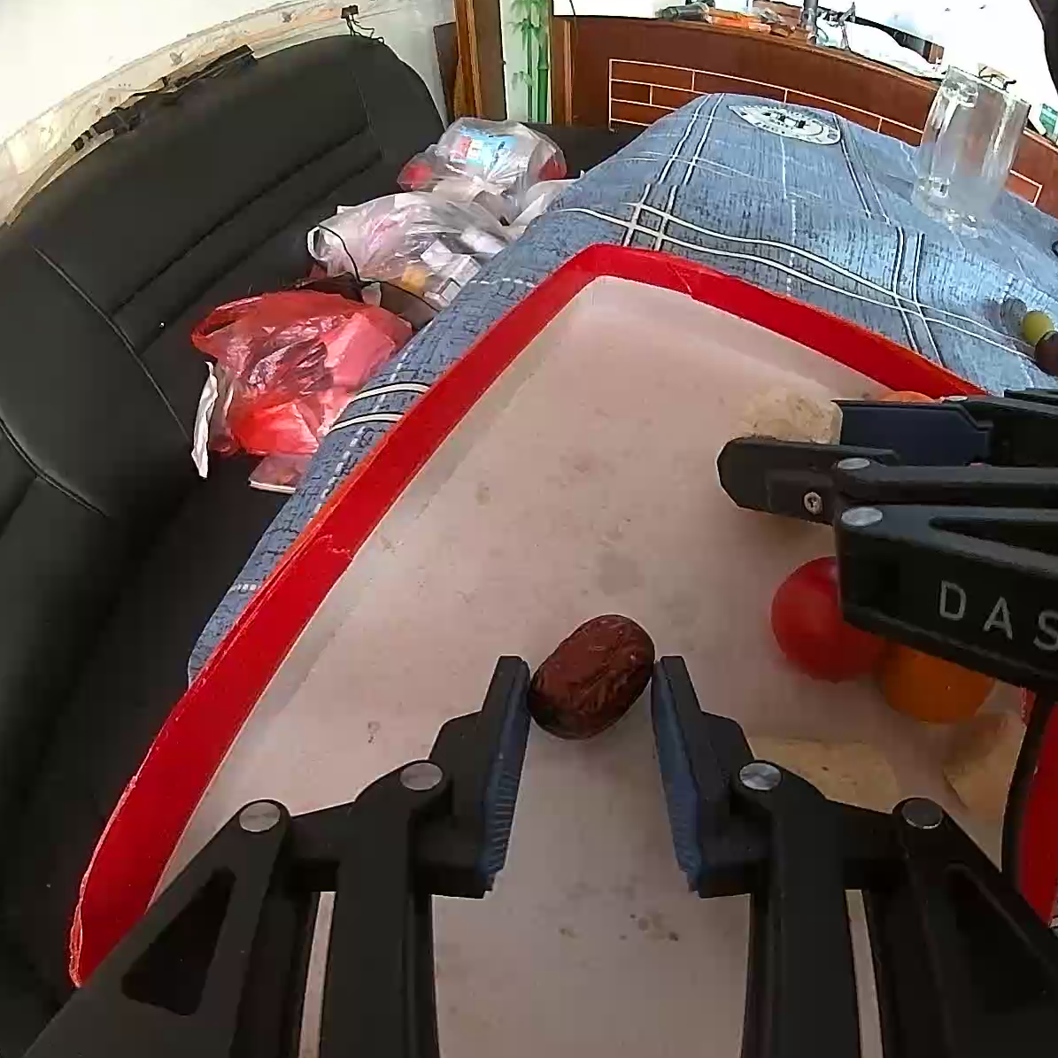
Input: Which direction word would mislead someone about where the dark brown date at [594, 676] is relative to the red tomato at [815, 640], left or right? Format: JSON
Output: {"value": "right"}
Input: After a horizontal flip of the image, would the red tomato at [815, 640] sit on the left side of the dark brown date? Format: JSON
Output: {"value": "yes"}
